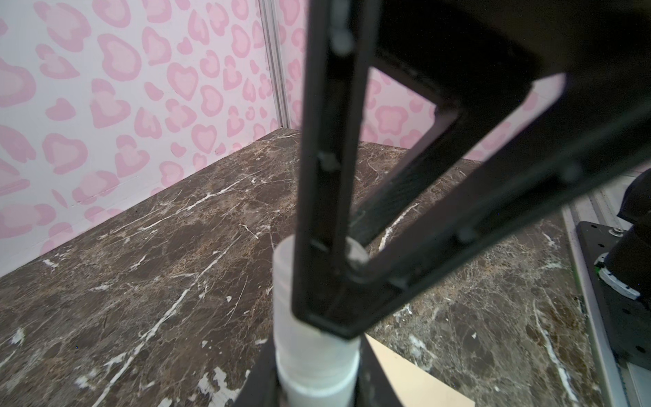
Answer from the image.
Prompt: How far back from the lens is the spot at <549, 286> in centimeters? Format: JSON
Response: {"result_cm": 28.8}

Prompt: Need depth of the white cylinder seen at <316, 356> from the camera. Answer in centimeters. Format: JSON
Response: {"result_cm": 6.0}

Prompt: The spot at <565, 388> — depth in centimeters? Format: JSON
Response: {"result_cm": 21.2}

